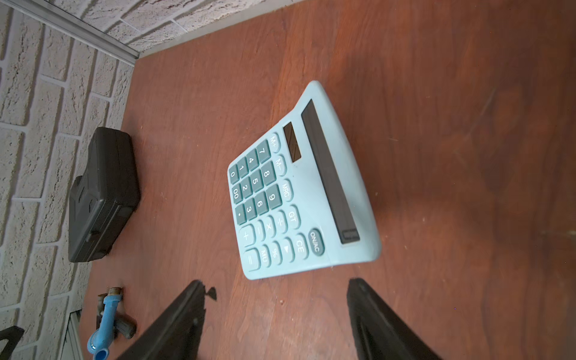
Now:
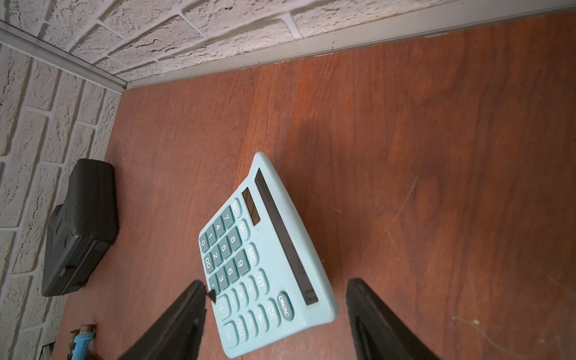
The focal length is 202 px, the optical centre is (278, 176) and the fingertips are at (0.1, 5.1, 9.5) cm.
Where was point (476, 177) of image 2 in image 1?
[574, 75]
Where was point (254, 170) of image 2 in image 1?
[303, 102]
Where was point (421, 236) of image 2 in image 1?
[500, 152]
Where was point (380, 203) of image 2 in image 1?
[446, 124]
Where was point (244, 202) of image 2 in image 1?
[285, 137]
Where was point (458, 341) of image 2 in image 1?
[548, 256]
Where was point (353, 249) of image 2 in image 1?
[413, 177]
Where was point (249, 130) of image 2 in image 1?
[282, 73]
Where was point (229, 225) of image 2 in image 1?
[264, 159]
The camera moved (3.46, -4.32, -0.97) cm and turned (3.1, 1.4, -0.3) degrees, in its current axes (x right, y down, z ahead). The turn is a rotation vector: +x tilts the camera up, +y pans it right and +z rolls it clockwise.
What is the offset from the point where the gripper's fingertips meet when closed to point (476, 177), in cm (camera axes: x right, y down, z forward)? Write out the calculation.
Same point in image 1: (574, 75)
Lens distortion: small
Corrected for the turn = (574, 75) rotated by (-3.1, -1.4, 0.3) degrees = (553, 93)
Shift in y = 93 - 177 = -84 px
Pixels from centre = 93 - 176 = -83 px
Depth = (focal length * move down - pixels from centre * move ahead) / shift = (202 * (-4.32) - (-83) * (-0.97)) / (-84) = (-872.64 - 80.51) / (-84) = -953.15 / (-84) = 11.3 cm
Right of the camera = (x - centre x) * depth / focal length = (476 - 278) * 11.3 / 202 = 11.1 cm
Down from the camera = (y - centre y) * depth / focal length = (177 - 176) * 11.3 / 202 = 0.1 cm
From the fingertips = (right, down, depth) - fingertips = (11.1, 0.1, 11.3) - (0.1, 5.1, 9.5) = (11.0, -5.0, 1.8) cm
Between the fingers? no
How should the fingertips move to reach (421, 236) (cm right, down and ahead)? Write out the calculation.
Same point in image 1: (500, 152)
Lens distortion: small
Corrected for the turn = (500, 152) rotated by (-3.1, -1.4, 0.3) degrees = (488, 165)
Shift in y = 165 - 236 = -71 px
Pixels from centre = 165 - 176 = -11 px
Depth = (focal length * move down - pixels from centre * move ahead) / shift = (202 * (-4.32) - (-11) * (-0.97)) / (-71) = (-872.64 - 10.67) / (-71) = -883.31 / (-71) = 12.4 cm
Right of the camera ~ 8.8 cm
Down from the camera ~ 3.5 cm
From the fingertips = (right, down, depth) - fingertips = (8.8, 3.5, 12.4) - (0.1, 5.1, 9.5) = (8.7, -1.6, 2.9) cm
Between the fingers? no
